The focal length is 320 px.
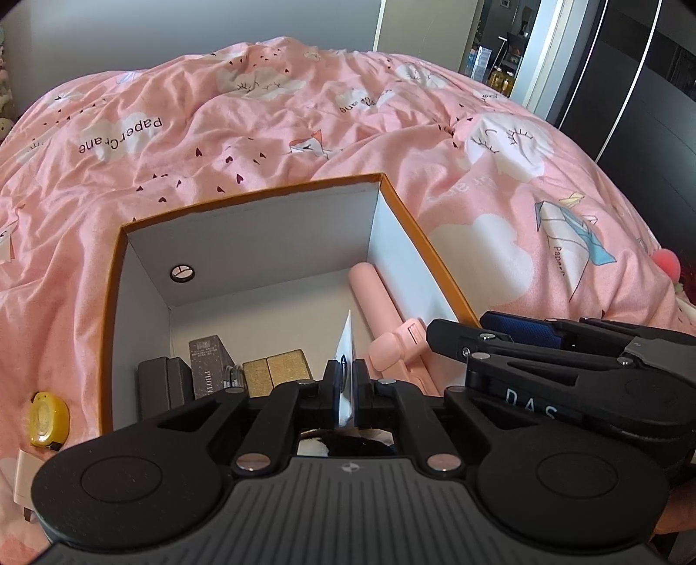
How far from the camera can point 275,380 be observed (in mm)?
207

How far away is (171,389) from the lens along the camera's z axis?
0.585 feet

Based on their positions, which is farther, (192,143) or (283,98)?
(283,98)

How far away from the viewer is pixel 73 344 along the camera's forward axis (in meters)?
0.23

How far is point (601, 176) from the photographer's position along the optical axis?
0.50 meters

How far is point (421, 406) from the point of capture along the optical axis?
0.09 meters

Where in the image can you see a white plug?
[24, 478]

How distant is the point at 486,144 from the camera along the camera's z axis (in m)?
0.47

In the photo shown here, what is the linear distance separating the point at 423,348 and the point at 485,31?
486.6cm

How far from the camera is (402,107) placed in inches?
22.75

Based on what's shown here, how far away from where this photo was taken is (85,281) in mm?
248

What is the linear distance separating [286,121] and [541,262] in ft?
1.59

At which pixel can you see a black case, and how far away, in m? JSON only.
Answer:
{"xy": [163, 385], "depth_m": 0.178}

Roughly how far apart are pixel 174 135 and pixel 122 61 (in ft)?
5.30

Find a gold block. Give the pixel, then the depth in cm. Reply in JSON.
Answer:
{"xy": [276, 372], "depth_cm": 21.1}

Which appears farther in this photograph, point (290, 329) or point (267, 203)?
point (290, 329)

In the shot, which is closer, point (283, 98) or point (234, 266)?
point (234, 266)

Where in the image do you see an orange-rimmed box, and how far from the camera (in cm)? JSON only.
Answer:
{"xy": [391, 239], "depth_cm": 26.1}

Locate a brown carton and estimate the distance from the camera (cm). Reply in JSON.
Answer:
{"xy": [211, 363], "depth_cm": 20.8}

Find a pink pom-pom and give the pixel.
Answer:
(666, 265)

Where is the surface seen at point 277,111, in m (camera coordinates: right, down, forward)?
(-0.135, -0.336, 0.536)

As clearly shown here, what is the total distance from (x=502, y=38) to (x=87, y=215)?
5.03 m

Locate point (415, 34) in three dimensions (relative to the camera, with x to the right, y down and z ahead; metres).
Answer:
(0.441, -1.708, 1.639)
